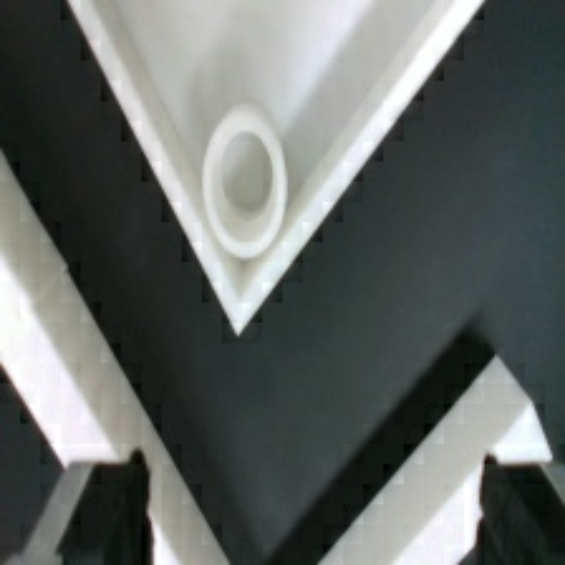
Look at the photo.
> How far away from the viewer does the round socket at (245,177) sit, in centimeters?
18.2 cm
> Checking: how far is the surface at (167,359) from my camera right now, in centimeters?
19.4 cm
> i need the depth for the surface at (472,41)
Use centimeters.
18.0 cm
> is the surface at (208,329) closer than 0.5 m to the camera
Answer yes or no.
yes
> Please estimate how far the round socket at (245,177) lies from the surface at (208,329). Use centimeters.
4.6 cm
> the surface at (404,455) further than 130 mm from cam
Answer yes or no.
yes
